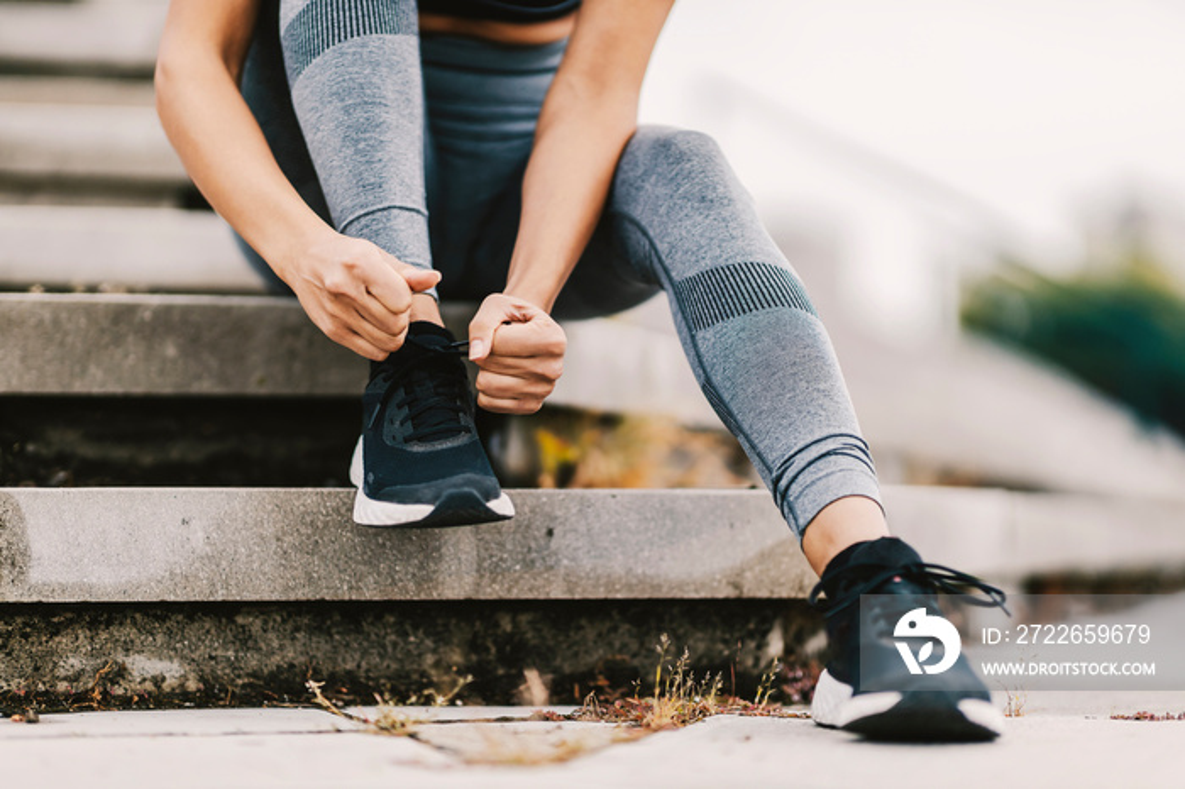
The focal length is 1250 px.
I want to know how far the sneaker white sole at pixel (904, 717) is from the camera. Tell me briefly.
About 80.8 centimeters from the camera.
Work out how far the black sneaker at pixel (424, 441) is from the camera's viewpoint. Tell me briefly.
Estimated at 95.2 centimeters.
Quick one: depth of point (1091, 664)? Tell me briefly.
That's 112.7 centimeters.
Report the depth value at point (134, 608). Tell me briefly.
I'd say 103.6 centimeters.
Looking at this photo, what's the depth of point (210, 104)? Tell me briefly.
Looks like 100.9 centimeters.
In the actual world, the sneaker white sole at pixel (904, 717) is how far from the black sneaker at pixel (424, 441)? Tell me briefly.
About 40.0 centimeters, straight-line.
